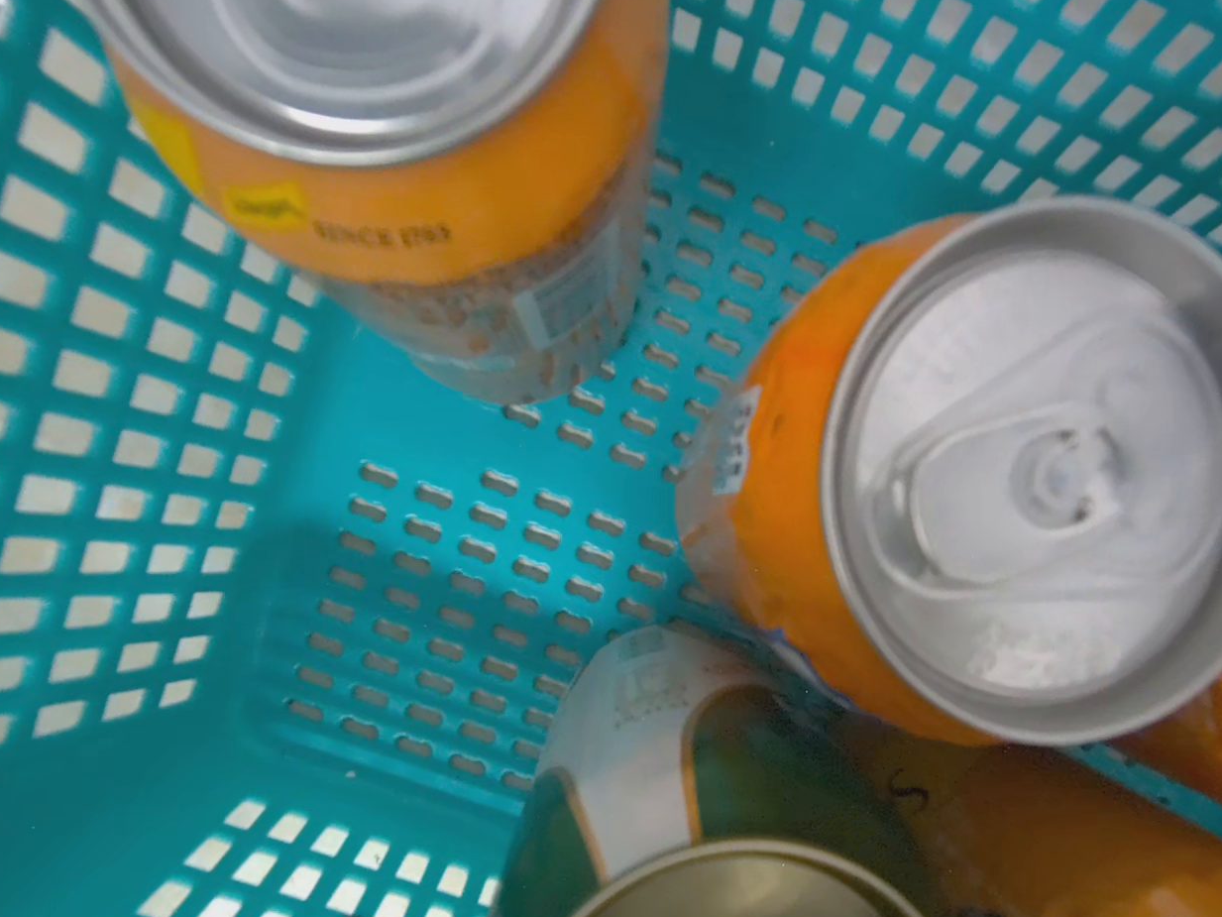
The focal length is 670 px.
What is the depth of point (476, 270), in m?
0.08
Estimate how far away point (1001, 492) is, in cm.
7.2
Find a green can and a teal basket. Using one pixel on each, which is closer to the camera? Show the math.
Green can: at (715, 879), depth ≈ 7.8 cm
Teal basket: at (179, 603), depth ≈ 15.6 cm
Comparison: 7.8 < 15.6
Answer: green can
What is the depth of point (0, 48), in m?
0.09
